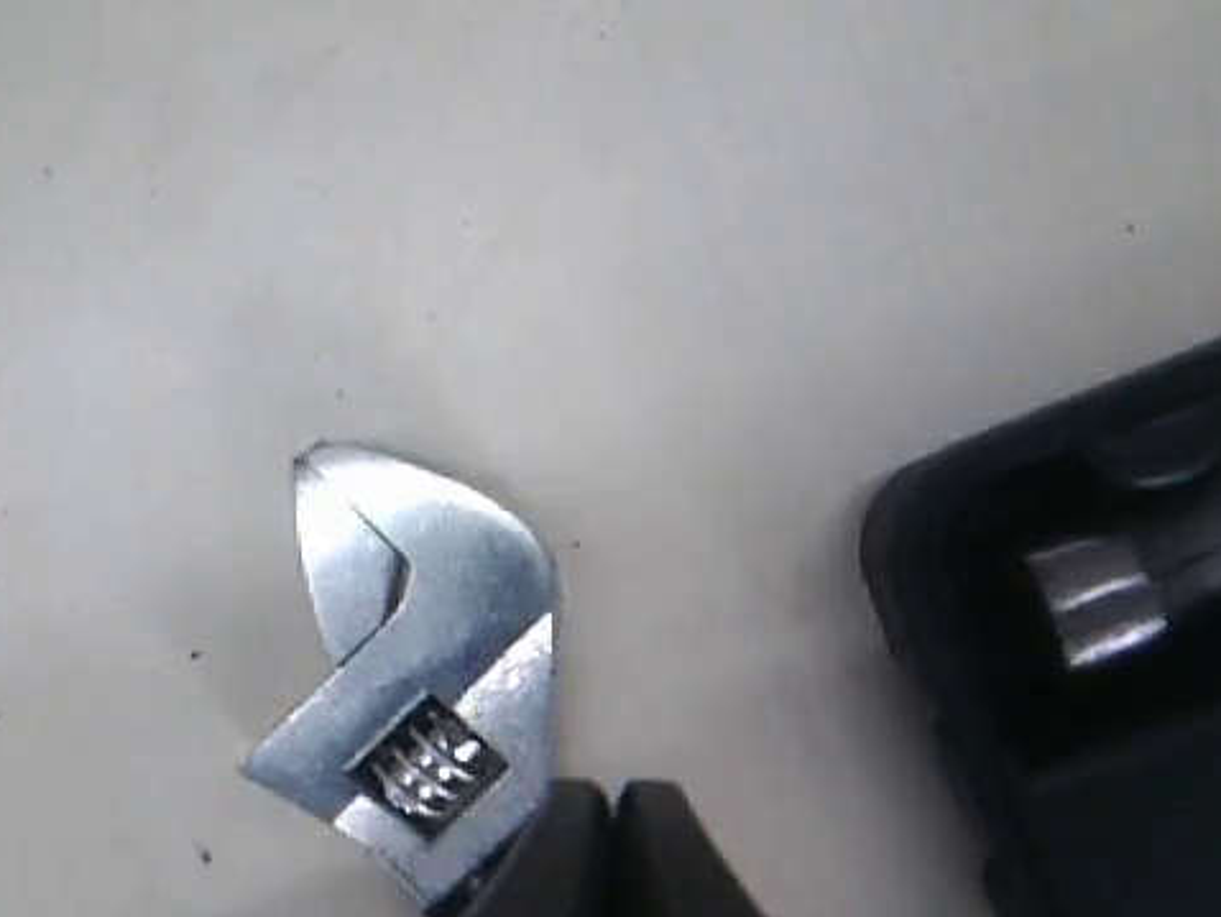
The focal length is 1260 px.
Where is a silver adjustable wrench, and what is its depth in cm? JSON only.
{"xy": [412, 667], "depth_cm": 17.7}
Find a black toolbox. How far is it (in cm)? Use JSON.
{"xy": [1194, 844], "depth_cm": 15.6}
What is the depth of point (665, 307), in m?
0.176
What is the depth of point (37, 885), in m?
0.178
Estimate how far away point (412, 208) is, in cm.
17.3
